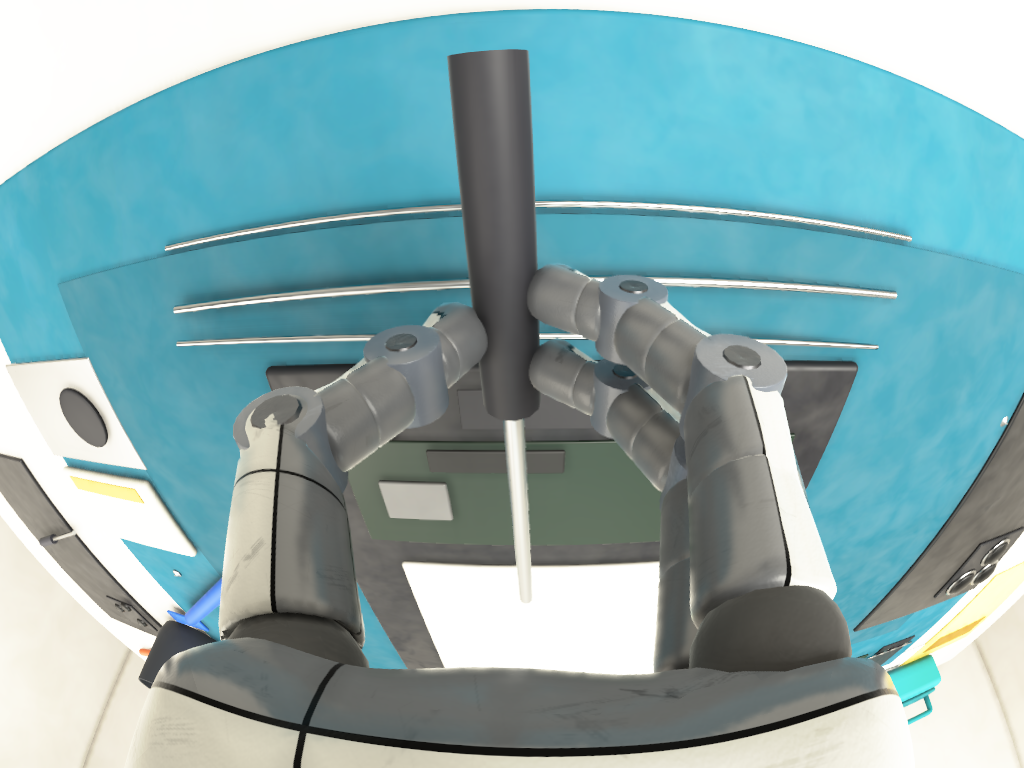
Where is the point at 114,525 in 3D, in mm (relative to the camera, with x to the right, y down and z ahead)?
(-498, 177, 408)

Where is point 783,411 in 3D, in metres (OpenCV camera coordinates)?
(0.044, 0.004, 0.066)

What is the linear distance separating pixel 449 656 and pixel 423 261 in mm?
466

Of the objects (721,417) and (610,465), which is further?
(610,465)

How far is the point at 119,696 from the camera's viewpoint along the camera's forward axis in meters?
1.301

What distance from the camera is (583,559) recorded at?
0.365 m

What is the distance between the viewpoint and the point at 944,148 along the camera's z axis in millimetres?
169

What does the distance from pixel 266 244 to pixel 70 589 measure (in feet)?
4.006

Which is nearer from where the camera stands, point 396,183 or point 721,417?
point 721,417

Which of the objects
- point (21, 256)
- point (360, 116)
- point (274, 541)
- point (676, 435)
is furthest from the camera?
point (21, 256)

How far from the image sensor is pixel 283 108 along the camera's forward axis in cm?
18.9

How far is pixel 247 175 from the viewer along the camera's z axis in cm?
20.9

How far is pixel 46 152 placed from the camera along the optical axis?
0.191 m

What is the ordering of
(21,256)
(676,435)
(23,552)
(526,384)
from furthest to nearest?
(23,552) → (21,256) → (526,384) → (676,435)

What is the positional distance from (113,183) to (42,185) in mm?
95

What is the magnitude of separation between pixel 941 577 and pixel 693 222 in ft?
2.323

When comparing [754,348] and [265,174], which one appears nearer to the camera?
[754,348]

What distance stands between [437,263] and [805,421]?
263 mm

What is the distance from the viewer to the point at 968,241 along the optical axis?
0.652 feet

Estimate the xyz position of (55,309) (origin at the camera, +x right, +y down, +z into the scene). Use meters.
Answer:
(-0.392, -0.064, 0.255)

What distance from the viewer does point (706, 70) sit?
174 mm

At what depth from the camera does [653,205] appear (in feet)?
0.693

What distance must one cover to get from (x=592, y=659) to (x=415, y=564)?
0.272 meters
